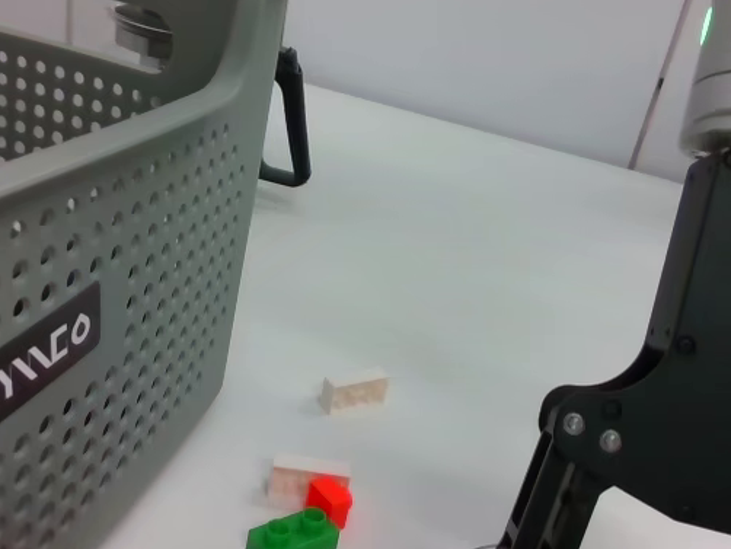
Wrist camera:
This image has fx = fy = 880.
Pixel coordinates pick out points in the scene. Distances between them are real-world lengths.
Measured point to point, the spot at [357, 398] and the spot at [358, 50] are 0.60 meters apart.
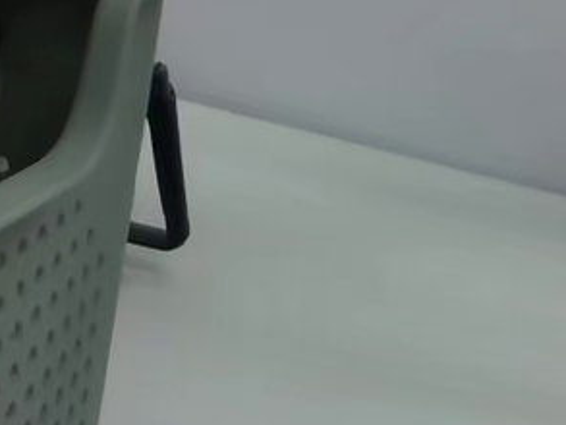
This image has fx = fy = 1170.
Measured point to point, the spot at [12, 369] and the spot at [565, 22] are 0.67 meters apart.
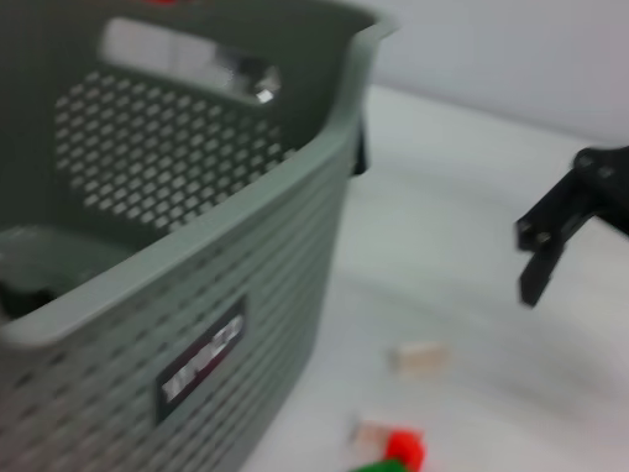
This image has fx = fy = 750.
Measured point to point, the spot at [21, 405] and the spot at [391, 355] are 0.30 meters apart.
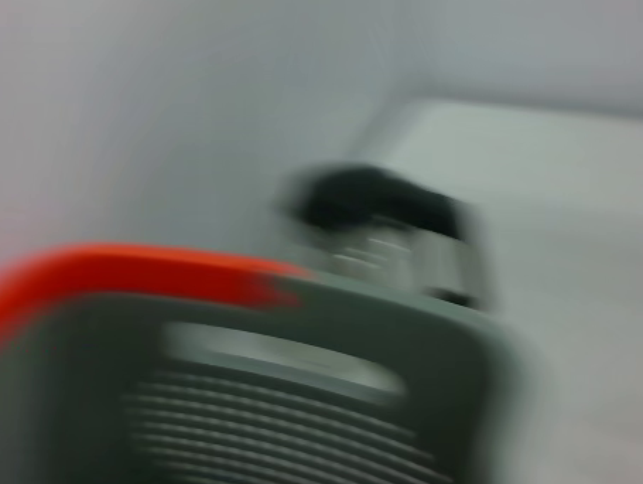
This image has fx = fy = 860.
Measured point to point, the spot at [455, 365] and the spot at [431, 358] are 0.01 meters apart.
